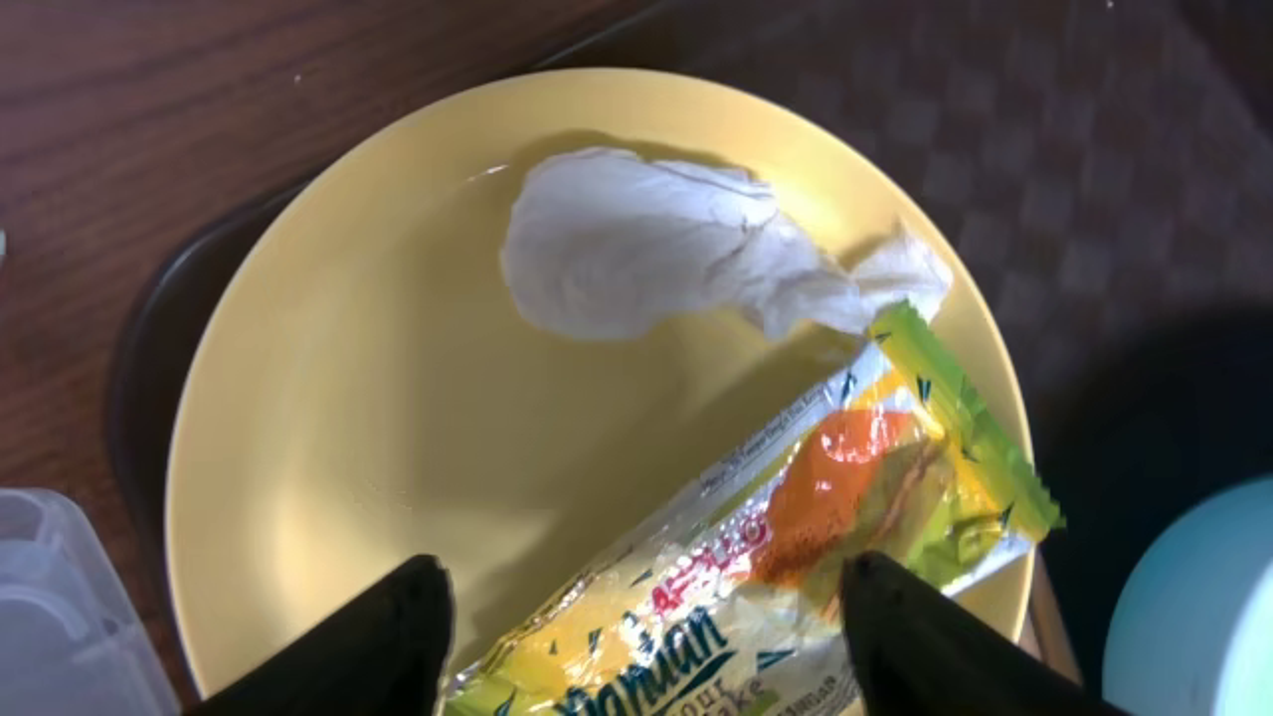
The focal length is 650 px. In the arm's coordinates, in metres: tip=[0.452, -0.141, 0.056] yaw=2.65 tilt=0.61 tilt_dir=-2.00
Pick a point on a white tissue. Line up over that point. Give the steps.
White tissue: at (647, 239)
Spot straight below the gripper: (644, 551)
Gap right in the picture ≈ 0.000 m
Gap up in the picture ≈ 0.066 m
Picture right, in the arm's axes = (cos(yaw), sin(yaw)) = (cos(2.65), sin(2.65)) = (-0.882, 0.472)
Picture up, in the arm's axes = (-sin(yaw), cos(yaw)) = (-0.472, -0.882)
Move = gap right × picture right + gap up × picture up = 0.000 × (-0.882, 0.472) + 0.066 × (-0.472, -0.882) = (-0.031, -0.058) m
New position = tip + move = (0.452, -0.141) + (-0.031, -0.058) = (0.421, -0.199) m
Distance to move = √((-0.031)² + (-0.058)²) = 0.066 m
Already lined up (within 0.02 m)? 0.066 ≥ 0.02, so no
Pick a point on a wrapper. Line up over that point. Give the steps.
Wrapper: at (687, 629)
Spot straight below the gripper: (644, 551)
Gap right in the picture ≈ 0.008 m
Gap up in the picture ≈ -0.015 m
Picture right, in the arm's axes = (cos(yaw), sin(yaw)) = (cos(2.65), sin(2.65)) = (-0.882, 0.472)
Picture up, in the arm's axes = (-sin(yaw), cos(yaw)) = (-0.472, -0.882)
Move = gap right × picture right + gap up × picture up = 0.008 × (-0.882, 0.472) + (-0.015) × (-0.472, -0.882) = (0.000, 0.017) m
New position = tip + move = (0.452, -0.141) + (0.000, 0.017) = (0.452, -0.124) m
Distance to move = √(0.000² + 0.017²) = 0.017 m
Already lined up (within 0.02 m)? 0.017 < 0.02, so yes
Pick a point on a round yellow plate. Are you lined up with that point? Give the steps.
Round yellow plate: at (404, 428)
Spot straight below the gripper: (644, 551)
Gap right in the picture ≈ -0.060 m
Gap up in the picture ≈ 0.026 m
Picture right, in the arm's axes = (cos(yaw), sin(yaw)) = (cos(2.65), sin(2.65)) = (-0.882, 0.472)
Picture up, in the arm's axes = (-sin(yaw), cos(yaw)) = (-0.472, -0.882)
Move = gap right × picture right + gap up × picture up = -0.060 × (-0.882, 0.472) + 0.026 × (-0.472, -0.882) = (0.041, -0.051) m
New position = tip + move = (0.452, -0.141) + (0.041, -0.051) = (0.493, -0.192) m
Distance to move = √(0.041² + (-0.051)²) = 0.065 m
Lined up (within 0.02 m)? 0.065 ≥ 0.02, so no
